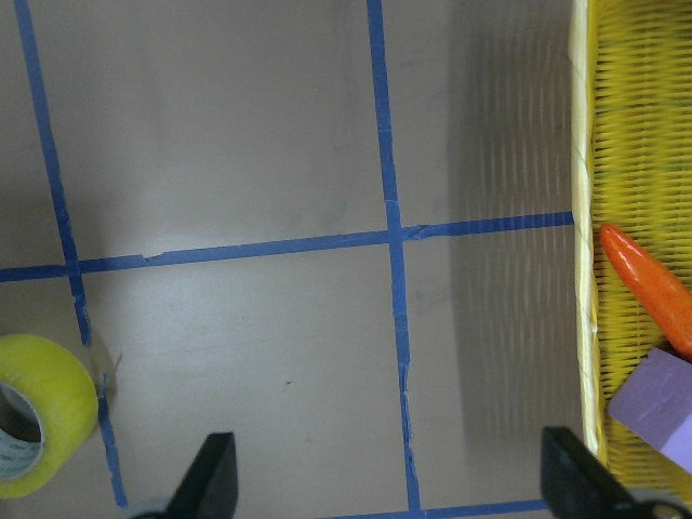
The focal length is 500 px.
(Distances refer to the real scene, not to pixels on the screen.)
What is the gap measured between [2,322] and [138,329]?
0.107 meters

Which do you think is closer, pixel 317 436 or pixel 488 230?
pixel 488 230

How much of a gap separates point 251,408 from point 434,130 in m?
0.253

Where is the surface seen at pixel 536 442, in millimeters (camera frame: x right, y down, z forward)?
(151, 145, 400)

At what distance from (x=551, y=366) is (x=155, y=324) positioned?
0.307 meters

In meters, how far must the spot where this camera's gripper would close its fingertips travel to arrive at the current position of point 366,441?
0.256

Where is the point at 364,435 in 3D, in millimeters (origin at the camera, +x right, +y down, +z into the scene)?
(14, 139, 400)

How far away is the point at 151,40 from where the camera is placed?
34.2cm

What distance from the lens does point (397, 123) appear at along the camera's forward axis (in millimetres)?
352

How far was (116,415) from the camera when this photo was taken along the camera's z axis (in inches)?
15.81

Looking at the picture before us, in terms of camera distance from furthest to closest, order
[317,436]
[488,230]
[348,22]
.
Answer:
[317,436]
[488,230]
[348,22]

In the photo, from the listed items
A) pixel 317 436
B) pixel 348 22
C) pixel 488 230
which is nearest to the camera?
pixel 348 22

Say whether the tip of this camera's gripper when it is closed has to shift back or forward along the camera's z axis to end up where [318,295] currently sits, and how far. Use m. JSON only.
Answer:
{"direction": "forward", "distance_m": 0.217}

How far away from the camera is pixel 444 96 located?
34.8 centimetres

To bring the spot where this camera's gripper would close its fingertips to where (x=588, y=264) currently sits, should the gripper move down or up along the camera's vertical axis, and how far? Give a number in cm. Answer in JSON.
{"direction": "up", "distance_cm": 5.6}

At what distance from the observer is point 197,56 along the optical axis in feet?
1.130

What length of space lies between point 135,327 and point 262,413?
4.68 inches

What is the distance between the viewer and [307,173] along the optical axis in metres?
0.359

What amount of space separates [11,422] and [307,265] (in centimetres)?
27.7

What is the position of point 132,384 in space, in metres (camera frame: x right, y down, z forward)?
(-0.170, 0.097, 0.395)

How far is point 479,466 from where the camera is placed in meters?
0.405

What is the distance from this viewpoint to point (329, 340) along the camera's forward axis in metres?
0.385

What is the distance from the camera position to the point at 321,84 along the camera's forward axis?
0.347 m

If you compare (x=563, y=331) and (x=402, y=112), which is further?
(x=563, y=331)

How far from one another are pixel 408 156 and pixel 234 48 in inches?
5.54

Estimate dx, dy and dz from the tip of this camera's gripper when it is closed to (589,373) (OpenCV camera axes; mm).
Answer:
(139, 12, 152)

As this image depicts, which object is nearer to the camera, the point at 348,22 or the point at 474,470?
the point at 348,22
